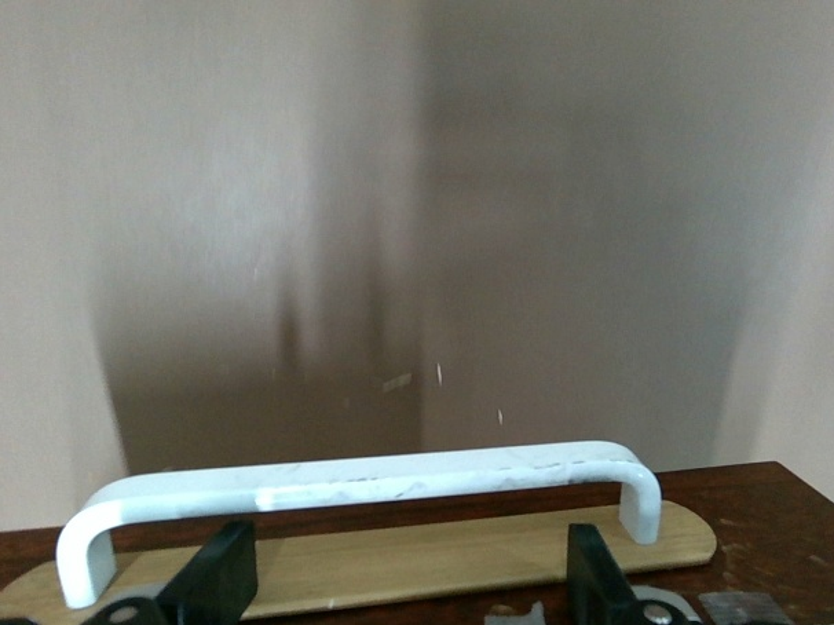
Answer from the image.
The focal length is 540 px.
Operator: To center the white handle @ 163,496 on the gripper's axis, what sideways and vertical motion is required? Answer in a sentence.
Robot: The lateral and vertical move bringing the gripper in line with the white handle @ 163,496 is 65 mm to the left and 21 mm up.
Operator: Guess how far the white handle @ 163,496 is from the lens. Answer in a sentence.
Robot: Relative to the camera, the white handle @ 163,496 sits at a depth of 142 mm.
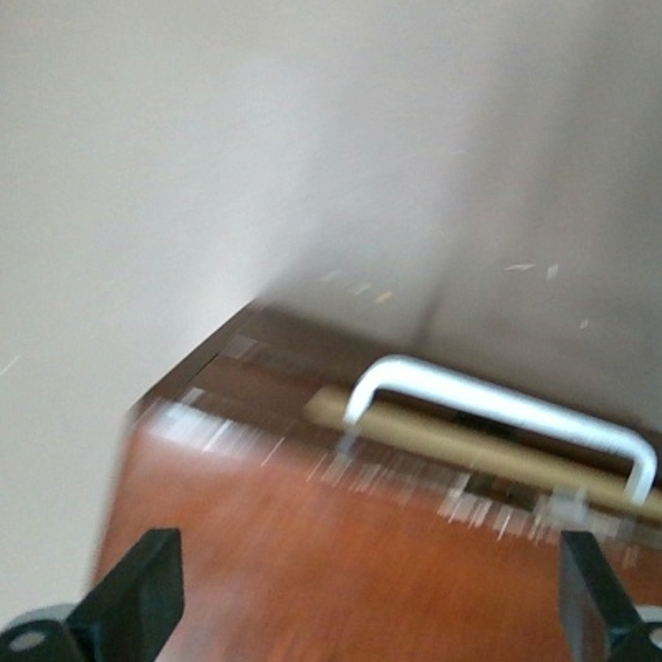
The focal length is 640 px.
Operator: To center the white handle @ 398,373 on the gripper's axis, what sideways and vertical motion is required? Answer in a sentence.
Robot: The lateral and vertical move bringing the gripper in line with the white handle @ 398,373 is 3 mm to the right and 13 mm up.
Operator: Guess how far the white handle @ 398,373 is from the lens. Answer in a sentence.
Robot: Relative to the camera, the white handle @ 398,373 sits at a depth of 327 mm.
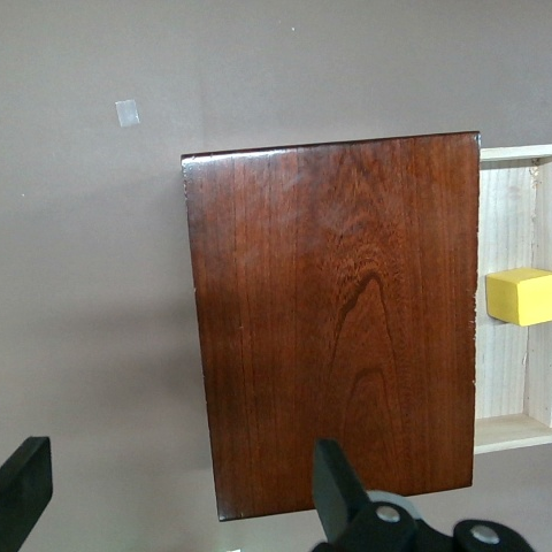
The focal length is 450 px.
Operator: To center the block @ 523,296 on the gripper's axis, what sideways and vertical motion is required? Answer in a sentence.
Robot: The lateral and vertical move bringing the gripper in line with the block @ 523,296 is 332 mm to the right and 21 mm up.
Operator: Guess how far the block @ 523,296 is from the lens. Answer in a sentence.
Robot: Relative to the camera, the block @ 523,296 sits at a depth of 457 mm.
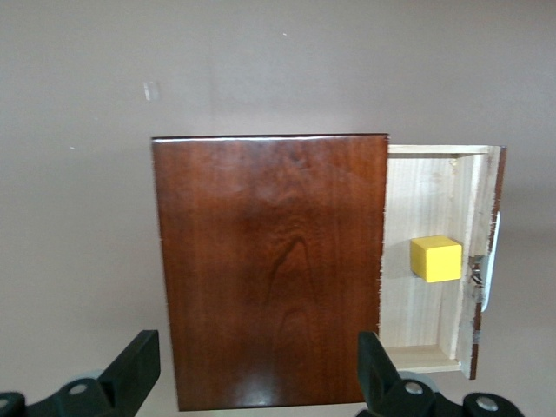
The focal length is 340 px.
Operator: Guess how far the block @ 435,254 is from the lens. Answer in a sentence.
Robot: Relative to the camera, the block @ 435,254 sits at a depth of 446 mm.
